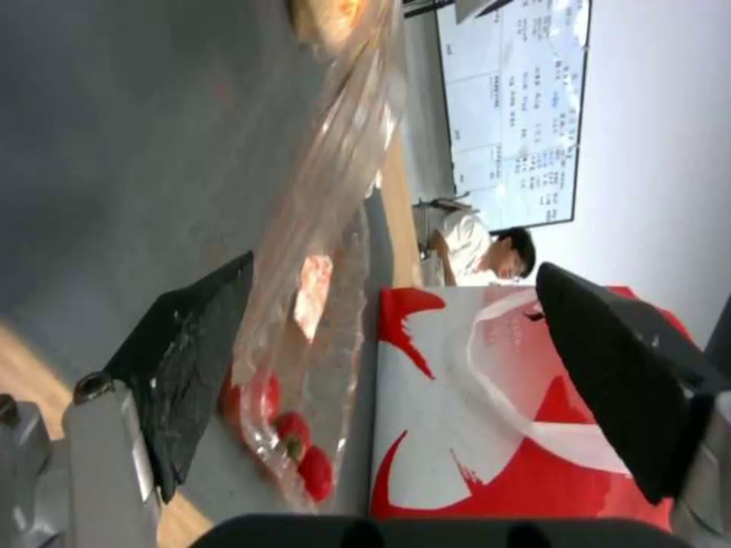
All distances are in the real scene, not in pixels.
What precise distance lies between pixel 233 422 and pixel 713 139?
360.4cm

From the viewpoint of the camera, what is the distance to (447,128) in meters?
3.136

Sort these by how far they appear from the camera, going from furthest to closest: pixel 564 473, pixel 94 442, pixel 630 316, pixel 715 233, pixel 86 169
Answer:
pixel 715 233 → pixel 564 473 → pixel 86 169 → pixel 630 316 → pixel 94 442

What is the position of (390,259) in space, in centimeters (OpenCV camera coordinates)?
(4.1, -1.9, 57.4)

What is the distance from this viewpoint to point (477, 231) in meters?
2.407

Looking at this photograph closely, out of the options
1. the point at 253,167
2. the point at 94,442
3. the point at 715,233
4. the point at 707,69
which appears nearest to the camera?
the point at 94,442

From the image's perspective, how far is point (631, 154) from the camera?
2.758 metres

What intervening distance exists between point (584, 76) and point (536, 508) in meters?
2.938

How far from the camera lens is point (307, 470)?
0.612 feet

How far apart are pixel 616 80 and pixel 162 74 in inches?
124.06

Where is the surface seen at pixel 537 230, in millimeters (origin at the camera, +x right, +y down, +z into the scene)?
(1549, -307, 3274)

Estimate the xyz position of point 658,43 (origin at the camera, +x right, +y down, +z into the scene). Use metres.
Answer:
(1.910, -1.134, 2.369)

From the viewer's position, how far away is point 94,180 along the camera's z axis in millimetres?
120

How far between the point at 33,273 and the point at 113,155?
0.040 m

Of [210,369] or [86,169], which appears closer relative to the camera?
[210,369]

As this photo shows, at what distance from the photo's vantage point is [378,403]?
405mm

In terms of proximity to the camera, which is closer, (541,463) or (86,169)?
(86,169)

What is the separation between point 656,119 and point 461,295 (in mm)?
3055

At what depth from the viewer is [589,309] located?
3.92 inches

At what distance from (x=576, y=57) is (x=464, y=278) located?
1394 millimetres

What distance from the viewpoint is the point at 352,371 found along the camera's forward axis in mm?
249

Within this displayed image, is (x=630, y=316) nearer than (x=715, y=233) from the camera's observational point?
Yes

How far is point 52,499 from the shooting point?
6.5cm
